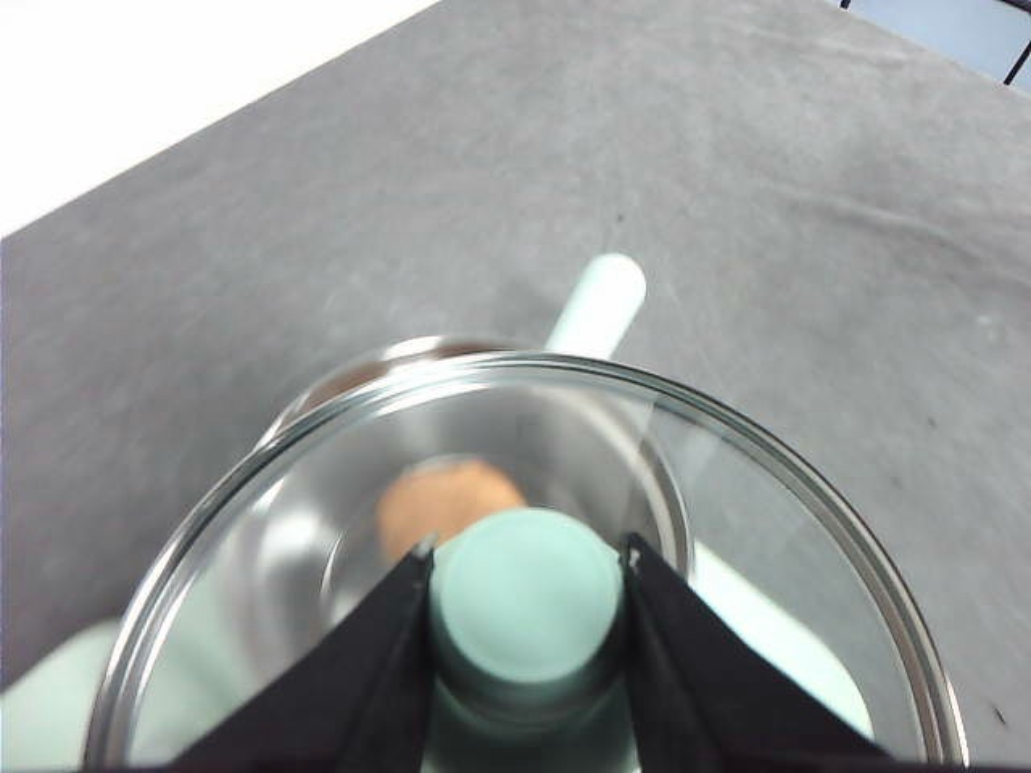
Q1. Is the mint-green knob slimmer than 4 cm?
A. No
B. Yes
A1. B

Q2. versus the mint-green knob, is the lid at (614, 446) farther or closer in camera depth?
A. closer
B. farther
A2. B

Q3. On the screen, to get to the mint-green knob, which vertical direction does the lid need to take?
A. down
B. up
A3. A

